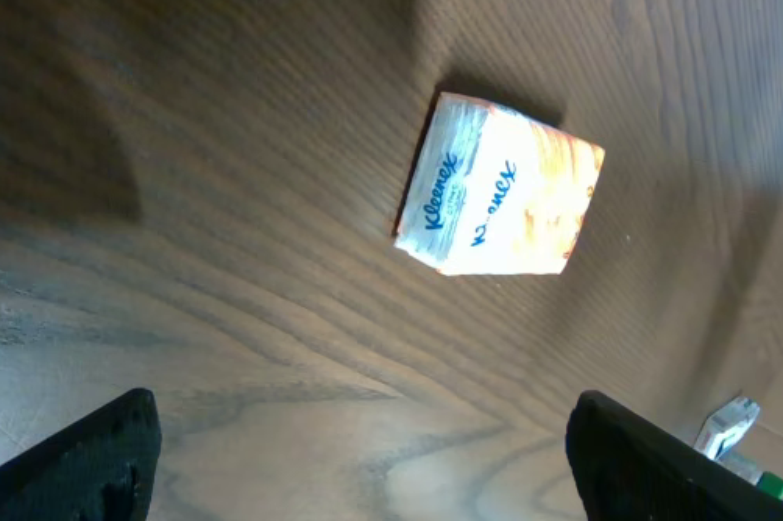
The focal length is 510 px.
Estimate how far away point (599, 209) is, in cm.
25.9
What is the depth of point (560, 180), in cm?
17.1
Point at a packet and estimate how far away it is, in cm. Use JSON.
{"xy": [507, 172], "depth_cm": 15.3}
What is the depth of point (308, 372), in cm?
17.4
